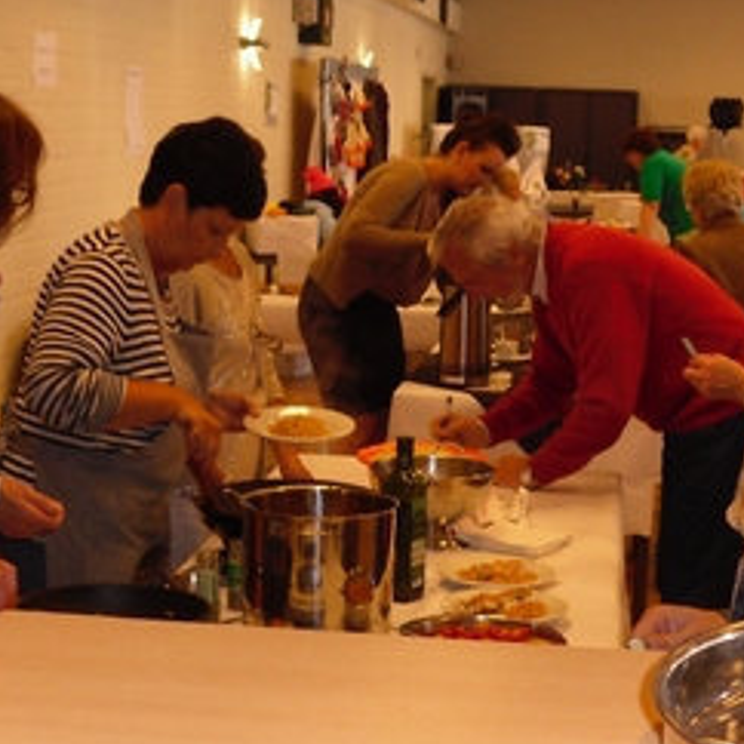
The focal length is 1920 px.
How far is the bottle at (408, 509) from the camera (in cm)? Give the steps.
Edge pixels: (403, 436), (408, 602)
True span ≈ 28.8 cm
Span in the image = √((408 − 403)² + (602 − 436)²) = 166 px
Depth = focal length × true span ÷ span in the image = 1920 × 28.8 ÷ 166 = 333.1 cm
